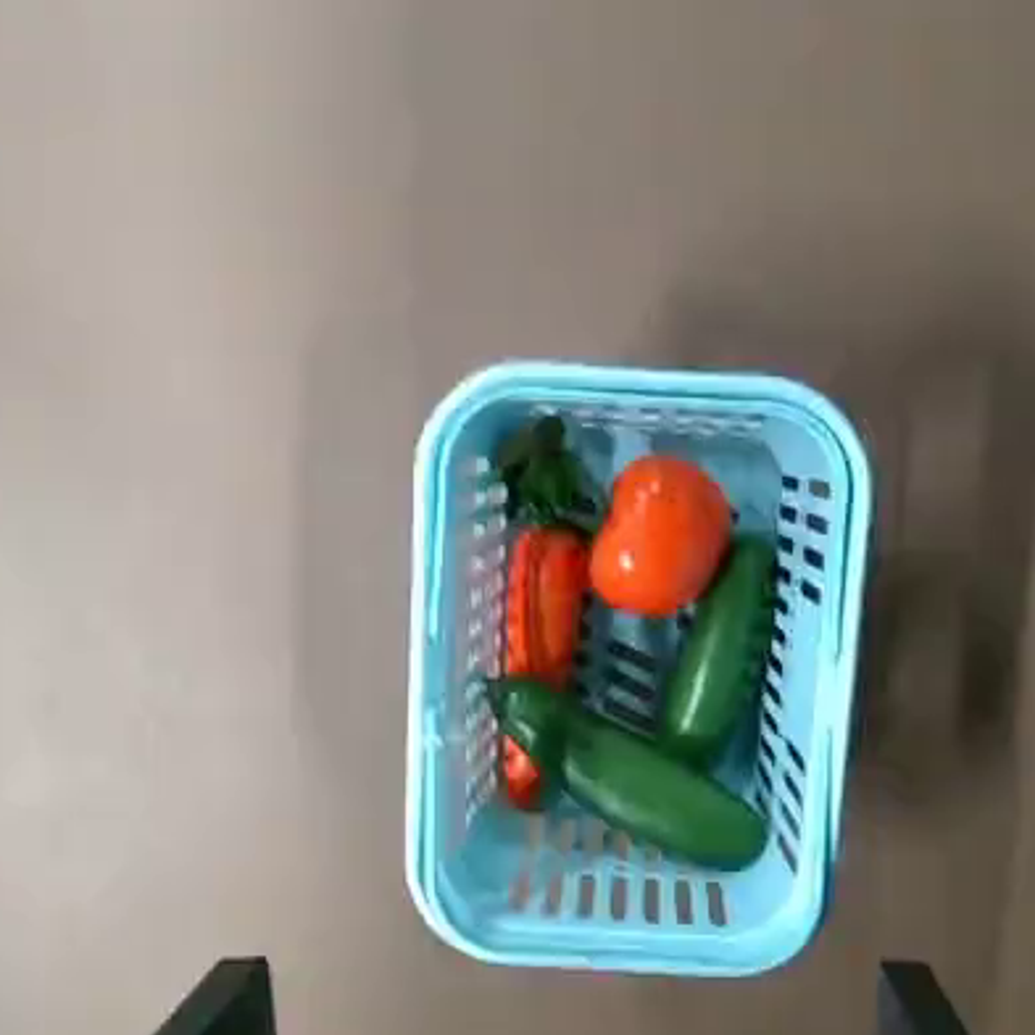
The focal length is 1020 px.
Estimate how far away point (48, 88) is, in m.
0.561
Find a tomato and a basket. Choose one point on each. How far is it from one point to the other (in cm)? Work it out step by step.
Tomato: at (659, 533), depth: about 51.8 cm
Basket: at (630, 888), depth: about 53.2 cm
Difference across the image: about 18.5 cm
Depth difference = 53.2 - 51.8 = 1.4 cm
Total distance = sqrt(difference across the image^2 + depth difference^2) = sqrt(18.5^2 + 1.4^2) = 18.6 cm
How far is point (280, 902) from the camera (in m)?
0.637
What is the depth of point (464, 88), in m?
0.560
